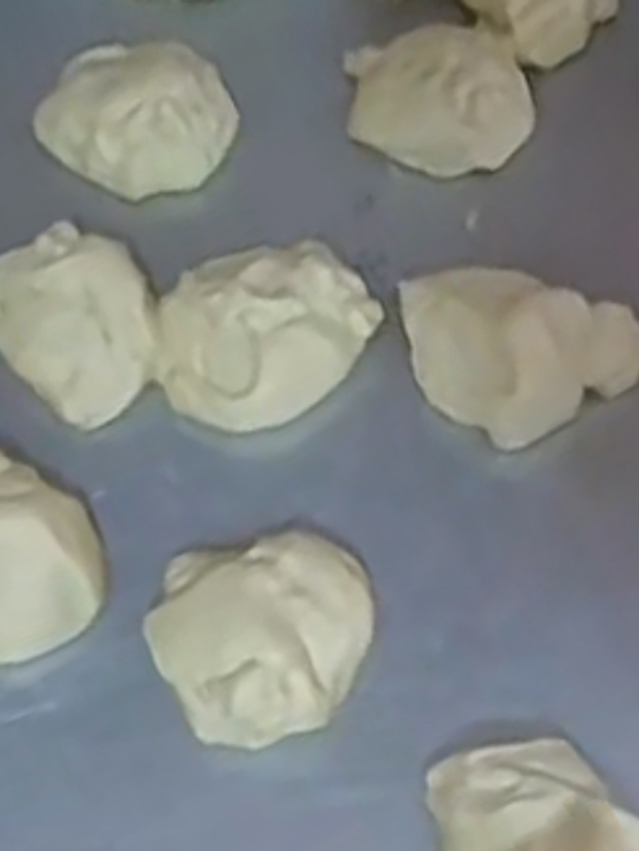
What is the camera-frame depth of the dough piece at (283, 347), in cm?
73.1
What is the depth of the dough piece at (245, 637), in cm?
65.0
